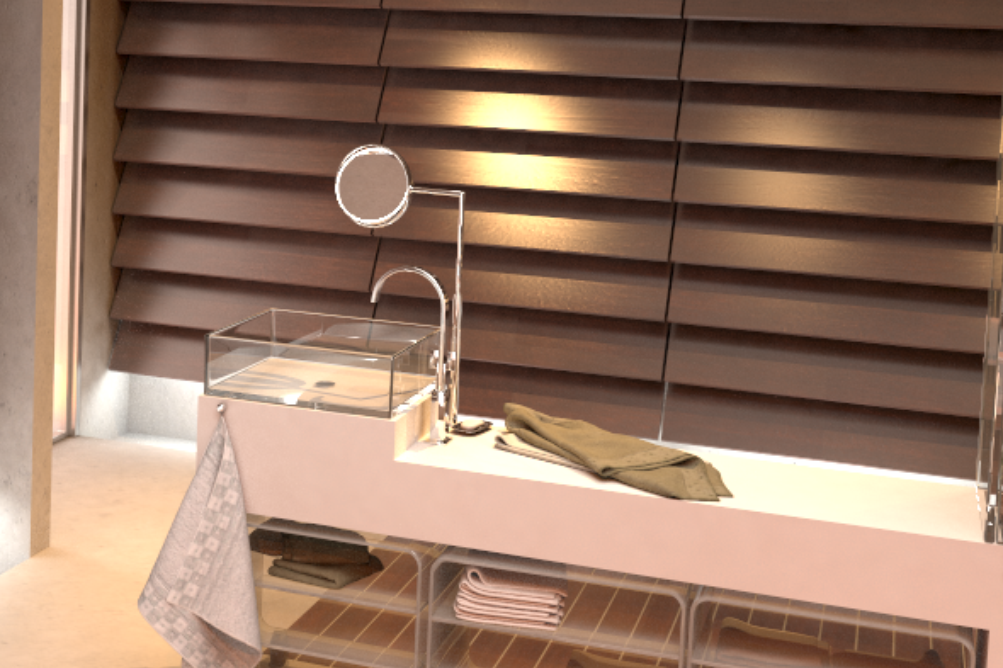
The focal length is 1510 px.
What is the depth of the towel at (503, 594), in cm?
298.8
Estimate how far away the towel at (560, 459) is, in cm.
301.5
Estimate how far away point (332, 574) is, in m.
3.138
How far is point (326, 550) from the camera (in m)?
3.172
